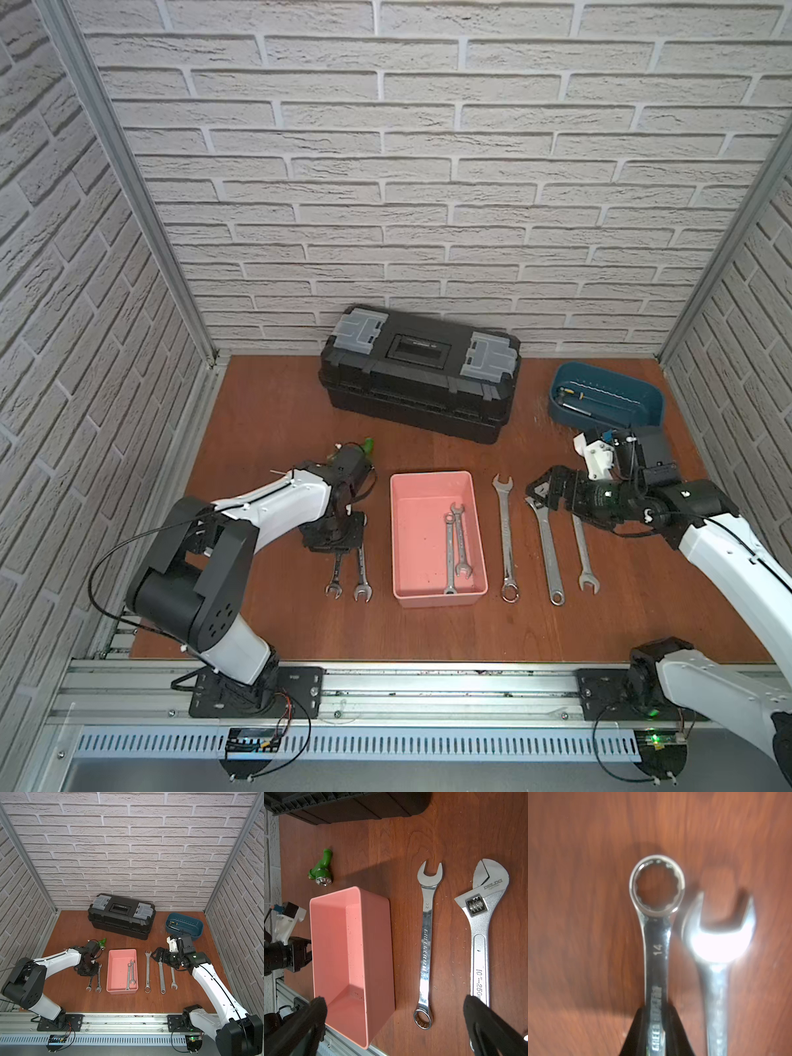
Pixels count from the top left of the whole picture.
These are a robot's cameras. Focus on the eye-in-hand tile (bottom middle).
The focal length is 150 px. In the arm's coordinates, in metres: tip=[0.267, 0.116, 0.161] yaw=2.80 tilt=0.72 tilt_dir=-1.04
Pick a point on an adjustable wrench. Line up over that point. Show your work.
Adjustable wrench: at (481, 920)
Where the gripper would land: (456, 957)
Error right in the image ~ 0.032 m
Error up in the image ~ 0.052 m
Image right, in the arm's axes = (cos(yaw), sin(yaw)) = (cos(2.80), sin(2.80)) = (-0.942, 0.335)
Image up, in the arm's axes = (-sin(yaw), cos(yaw)) = (-0.335, -0.942)
Move = error right * image right + error up * image up = 0.032 * (-0.942, 0.335) + 0.052 * (-0.335, -0.942) = (-0.048, -0.038) m
Target = tip + move = (0.267, 0.116) + (-0.048, -0.038) = (0.219, 0.078) m
Distance to move = sqrt((-0.048)**2 + (-0.038)**2) = 0.061 m
Lined up to begin with (within 0.02 m)? 0.061 >= 0.02, so no
